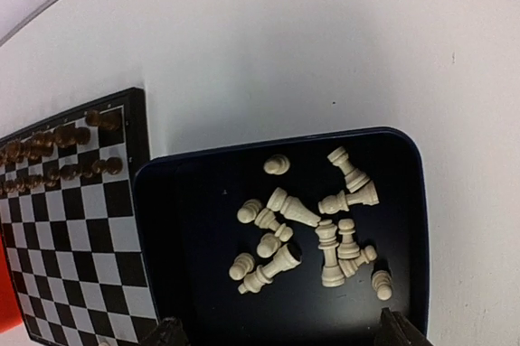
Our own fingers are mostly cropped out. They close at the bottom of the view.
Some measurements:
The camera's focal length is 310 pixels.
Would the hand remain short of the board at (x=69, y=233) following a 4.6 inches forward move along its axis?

yes

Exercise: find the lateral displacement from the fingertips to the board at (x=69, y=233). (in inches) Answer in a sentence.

The lateral move that lines the hand up with the board at (x=69, y=233) is 8.5 inches to the left.

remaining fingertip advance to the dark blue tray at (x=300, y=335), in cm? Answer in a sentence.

Depth-wise, along the approach, the dark blue tray at (x=300, y=335) lies in front of the fingers by 9.1 centimeters.

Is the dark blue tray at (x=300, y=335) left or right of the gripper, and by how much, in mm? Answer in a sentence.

For the fingers to line up with the dark blue tray at (x=300, y=335), the hand should shift 16 millimeters to the right.

